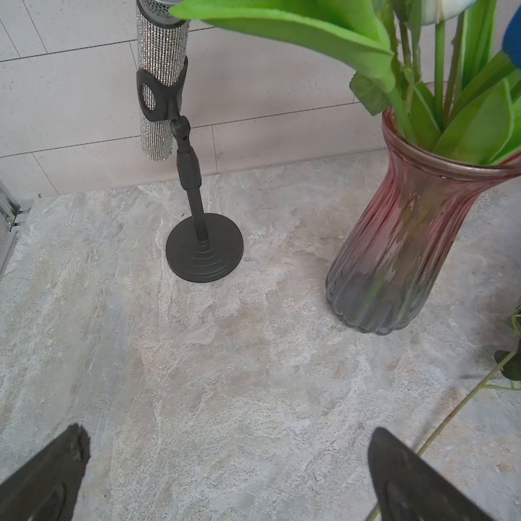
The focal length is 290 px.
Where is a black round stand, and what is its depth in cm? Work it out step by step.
Pixel: (201, 261)
Endpoints: (166, 256), (242, 240)
Span in pixels = √((242 - 166)² + (256 - 240)²) = 78 px
Real span ≈ 11.0 cm
Depth = focal length · real span / span in pixels = 290 · 11.0 / 78 = 40.9 cm
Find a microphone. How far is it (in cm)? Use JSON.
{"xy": [161, 29], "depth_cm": 21.2}
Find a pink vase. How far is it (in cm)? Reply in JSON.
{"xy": [391, 255], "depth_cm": 26.2}
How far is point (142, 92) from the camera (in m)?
0.28
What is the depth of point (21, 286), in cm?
42.6
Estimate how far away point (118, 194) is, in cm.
51.8
